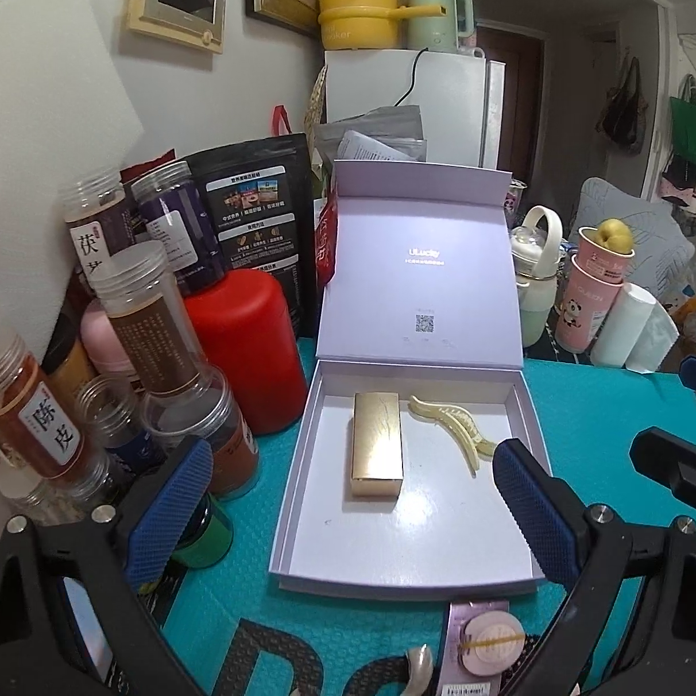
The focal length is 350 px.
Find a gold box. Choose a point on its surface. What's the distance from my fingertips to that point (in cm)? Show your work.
Where the fingertips would meet: at (348, 429), depth ~ 13.1 cm
Gold box: at (378, 430), depth ~ 31.5 cm
Forward = object depth - fingertip depth = 31.5 - 13.1 = 18.4 cm
Right of the fingertips ~ 2.7 cm
Down from the fingertips ~ 5.0 cm
Straight-line distance = sqrt(forward**2 + right**2 + down**2) = sqrt(18.4**2 + 2.7**2 + 5.0**2) = 19.3 cm
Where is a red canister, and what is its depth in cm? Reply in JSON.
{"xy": [240, 319], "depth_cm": 28.0}
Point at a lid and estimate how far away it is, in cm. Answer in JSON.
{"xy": [422, 287], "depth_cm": 38.1}
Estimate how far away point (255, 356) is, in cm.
29.9
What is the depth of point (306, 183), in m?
0.36
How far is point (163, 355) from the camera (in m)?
0.22
